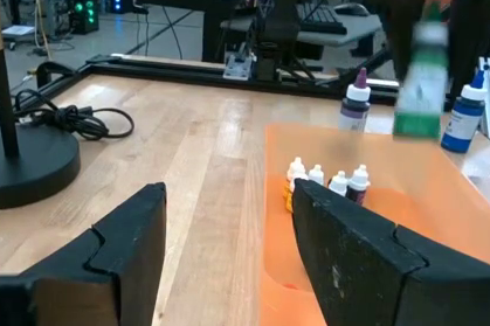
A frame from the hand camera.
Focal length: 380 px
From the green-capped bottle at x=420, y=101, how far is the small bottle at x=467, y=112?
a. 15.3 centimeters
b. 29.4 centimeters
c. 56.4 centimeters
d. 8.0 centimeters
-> b.
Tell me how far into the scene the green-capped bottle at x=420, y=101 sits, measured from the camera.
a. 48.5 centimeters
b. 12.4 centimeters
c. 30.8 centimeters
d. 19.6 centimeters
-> c.
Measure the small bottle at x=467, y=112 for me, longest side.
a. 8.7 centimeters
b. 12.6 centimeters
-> b.
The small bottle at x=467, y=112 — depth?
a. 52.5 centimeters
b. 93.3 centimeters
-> a.
